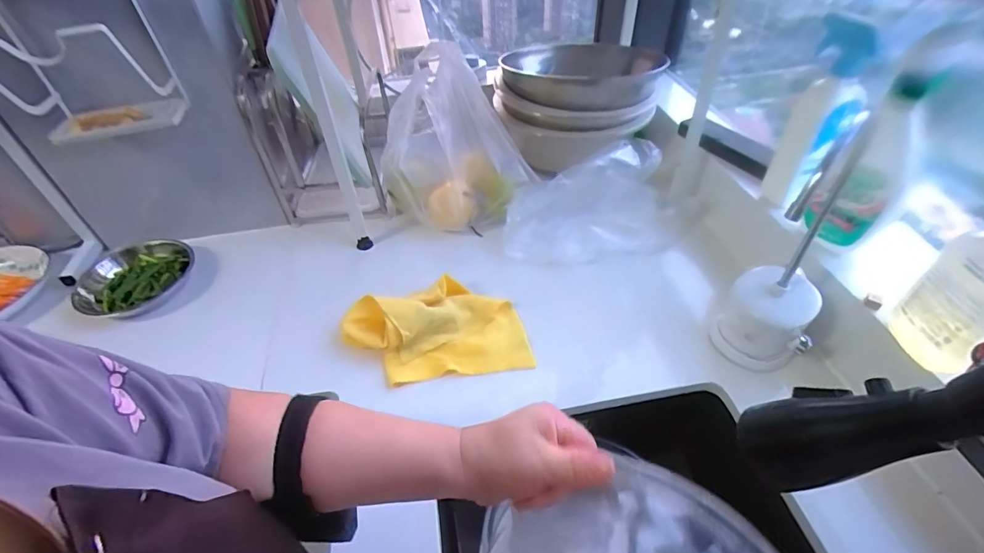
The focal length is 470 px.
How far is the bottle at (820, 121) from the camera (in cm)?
62.5
